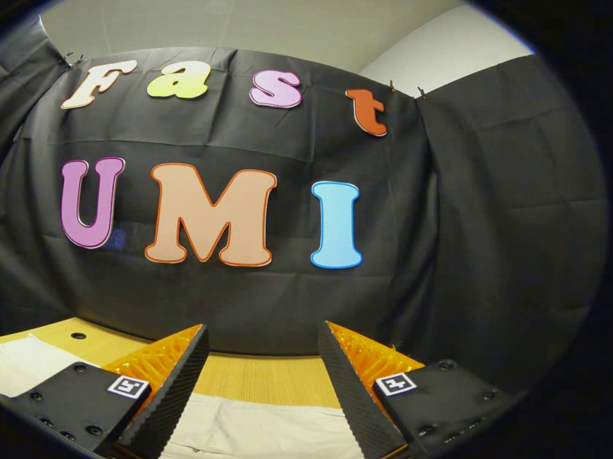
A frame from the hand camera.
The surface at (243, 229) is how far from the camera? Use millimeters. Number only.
639
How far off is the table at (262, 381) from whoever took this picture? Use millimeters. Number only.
452
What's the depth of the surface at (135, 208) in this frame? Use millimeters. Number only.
532
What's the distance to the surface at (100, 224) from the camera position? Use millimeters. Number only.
477
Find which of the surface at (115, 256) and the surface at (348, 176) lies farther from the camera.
surface at (348, 176)
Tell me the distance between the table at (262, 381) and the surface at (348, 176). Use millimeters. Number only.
755
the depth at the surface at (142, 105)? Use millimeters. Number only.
559
